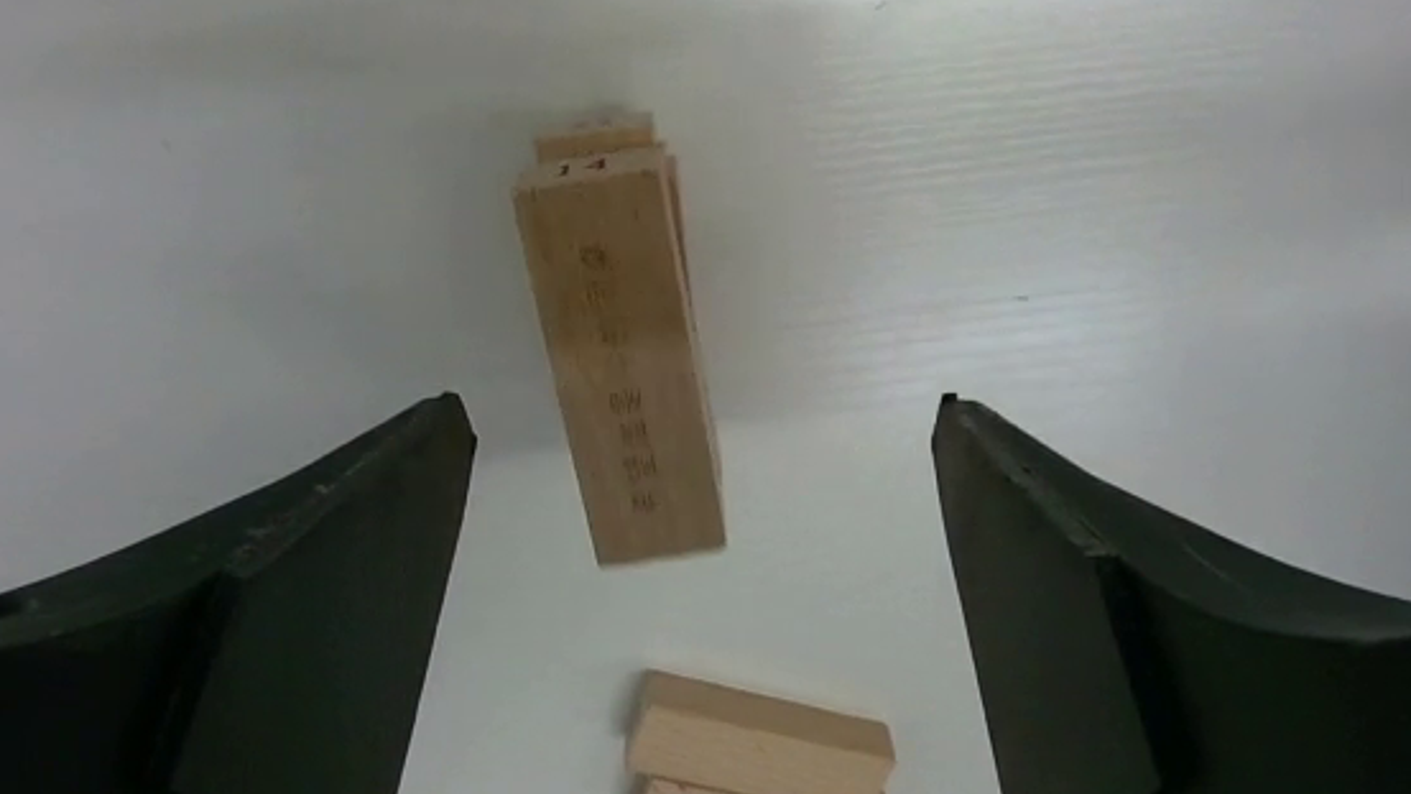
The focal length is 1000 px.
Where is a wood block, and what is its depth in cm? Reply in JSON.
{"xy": [708, 736], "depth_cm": 28.0}
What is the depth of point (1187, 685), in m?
0.066
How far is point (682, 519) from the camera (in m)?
0.185
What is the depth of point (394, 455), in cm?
11.8
